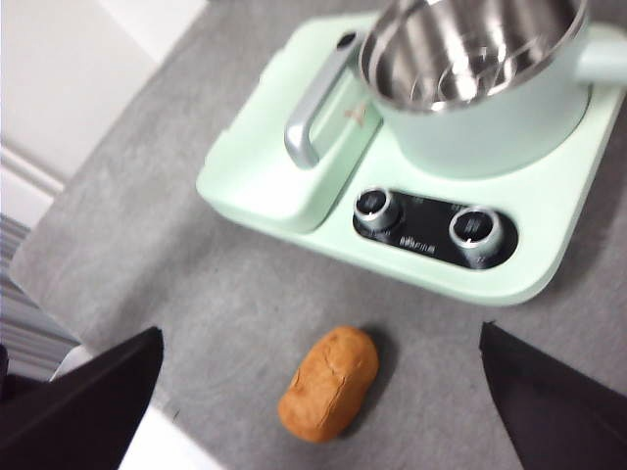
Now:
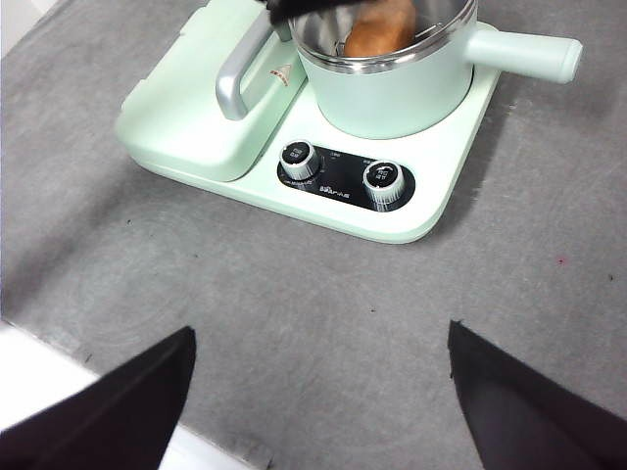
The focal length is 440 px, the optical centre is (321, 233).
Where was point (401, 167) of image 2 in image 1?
[498, 215]
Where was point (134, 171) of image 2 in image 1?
[221, 220]
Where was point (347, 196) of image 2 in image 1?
[432, 249]
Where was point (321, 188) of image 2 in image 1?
[402, 239]
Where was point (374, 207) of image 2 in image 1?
[467, 263]
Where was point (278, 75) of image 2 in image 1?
[352, 117]
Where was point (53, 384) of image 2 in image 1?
[144, 439]
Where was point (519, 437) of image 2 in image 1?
on the gripper
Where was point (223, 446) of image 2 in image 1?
out of view
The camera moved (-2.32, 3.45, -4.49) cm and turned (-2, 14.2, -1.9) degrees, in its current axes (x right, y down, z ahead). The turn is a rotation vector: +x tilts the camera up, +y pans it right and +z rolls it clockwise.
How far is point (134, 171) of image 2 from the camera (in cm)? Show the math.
Same point in image 1: (221, 220)
Lens distortion: small
With the camera's turn undone = (221, 220) rotated by (2, -14.2, 1.9) degrees = (97, 197)
Parallax in x = 97 - 134 = -37 px
Pixels from centre = 97 - 321 = -224 px
Depth = (focal length * move right - pixels from centre * move ahead) / parallax = (440 * (-2.32) - (-224) * (-4.49)) / (-37) = (-1020.8 - 1005.76) / (-37) = -2026.56 / (-37) = 54.8 cm
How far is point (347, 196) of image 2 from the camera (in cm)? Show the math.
Same point in image 1: (432, 249)
Lens distortion: small
With the camera's turn undone = (432, 249) rotated by (2, -14.2, 1.9) degrees = (320, 235)
Parallax in y = 235 - 196 = 39 px
Pixels from centre = 235 - 233 = 2 px
Depth = (focal length * move down - pixels from centre * move ahead) / parallax = (440 * 3.45 - 2 * (-4.49)) / 39 = (1518 - (-8.98)) / 39 = 1526.98 / 39 = 39.2 cm
